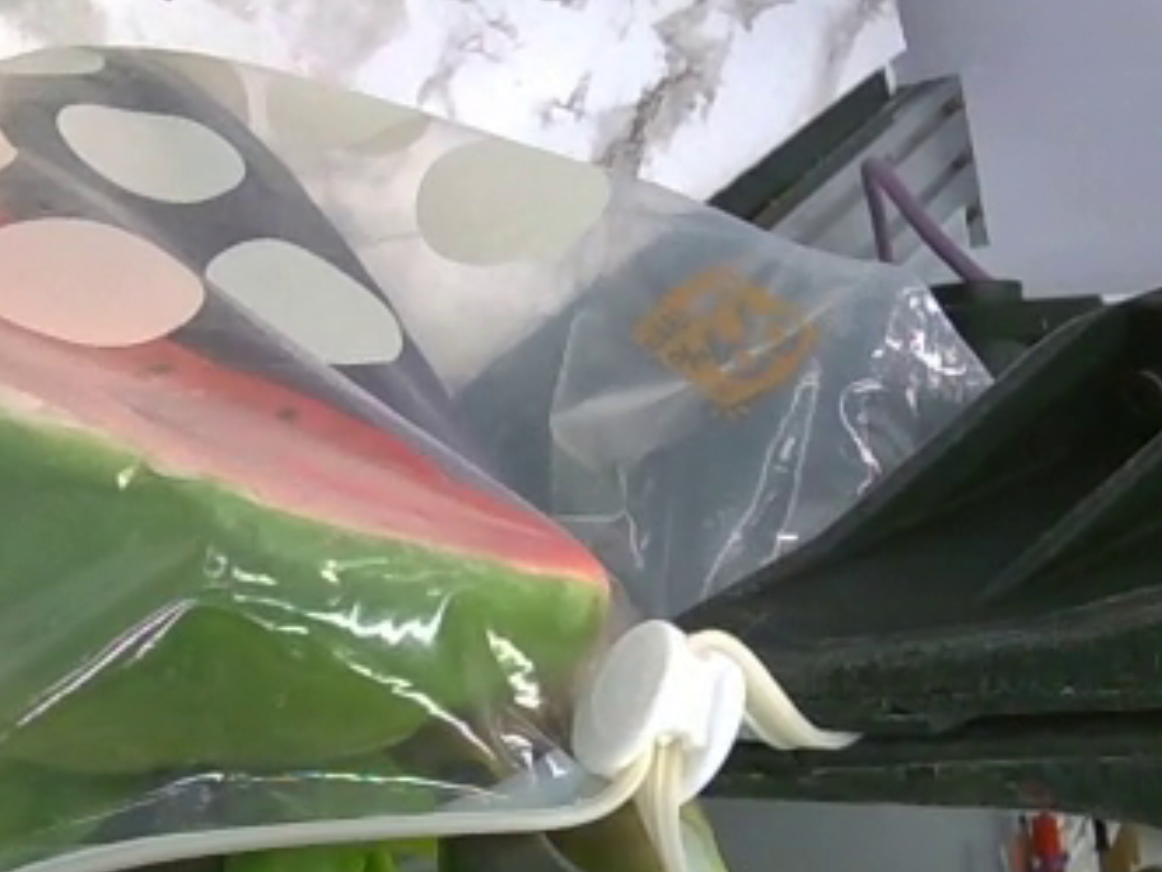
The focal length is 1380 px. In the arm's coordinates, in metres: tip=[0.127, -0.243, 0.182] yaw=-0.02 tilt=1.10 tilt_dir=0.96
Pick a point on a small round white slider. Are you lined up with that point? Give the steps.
Small round white slider: pixel (663, 691)
Spot straight below the gripper: (327, 786)
Offset right in the picture ≈ 0.007 m
Offset up in the picture ≈ 0.012 m
Picture right, in the arm's axes = (cos(yaw), sin(yaw)) = (cos(-0.02), sin(-0.02)) = (1.000, -0.020)
Picture up, in the arm's axes = (-sin(yaw), cos(yaw)) = (0.020, 1.000)
Move = offset right * picture right + offset up * picture up = 0.007 * (1.000, -0.020) + 0.012 * (0.020, 1.000) = (0.007, 0.012) m
New position = tip + move = (0.127, -0.243) + (0.007, 0.012) = (0.134, -0.231) m
Length of the move = sqrt(0.007^2 + 0.012^2) = 0.014 m
Lined up (within 0.02 m)? 0.014 < 0.02, so yes
